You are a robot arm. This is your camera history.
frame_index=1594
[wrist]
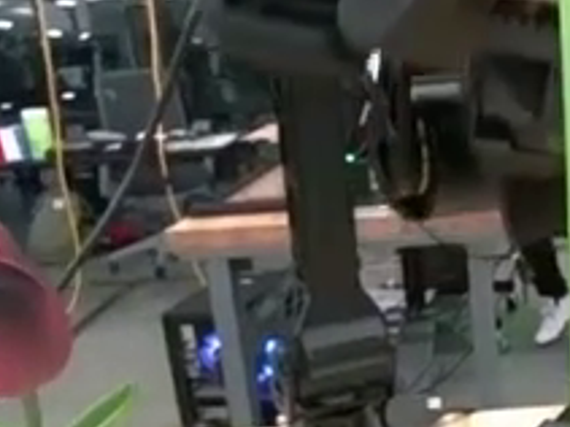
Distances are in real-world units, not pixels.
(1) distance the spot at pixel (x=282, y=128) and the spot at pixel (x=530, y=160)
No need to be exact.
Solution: 34 cm
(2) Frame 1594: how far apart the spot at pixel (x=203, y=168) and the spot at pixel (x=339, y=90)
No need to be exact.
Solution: 364 cm
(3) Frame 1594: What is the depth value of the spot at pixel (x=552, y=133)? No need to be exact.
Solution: 24 cm
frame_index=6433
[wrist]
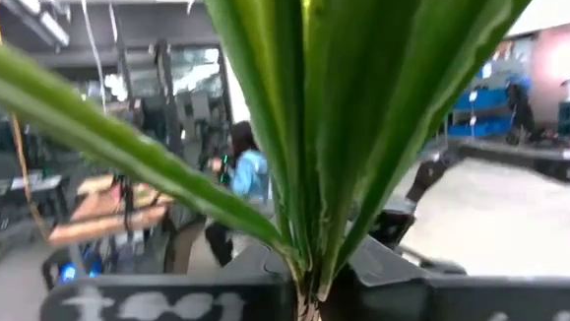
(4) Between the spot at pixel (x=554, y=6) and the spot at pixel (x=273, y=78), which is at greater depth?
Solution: the spot at pixel (x=554, y=6)
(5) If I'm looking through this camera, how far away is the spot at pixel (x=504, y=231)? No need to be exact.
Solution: 295 cm
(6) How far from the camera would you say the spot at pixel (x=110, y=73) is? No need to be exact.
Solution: 418 cm
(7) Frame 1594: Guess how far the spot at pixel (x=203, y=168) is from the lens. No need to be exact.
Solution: 421 cm
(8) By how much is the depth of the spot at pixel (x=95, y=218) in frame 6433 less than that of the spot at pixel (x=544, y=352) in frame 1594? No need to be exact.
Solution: 122 cm
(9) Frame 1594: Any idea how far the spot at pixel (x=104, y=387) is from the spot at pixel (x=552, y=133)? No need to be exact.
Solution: 331 cm
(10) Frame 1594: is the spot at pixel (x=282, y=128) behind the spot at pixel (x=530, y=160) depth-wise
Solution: yes
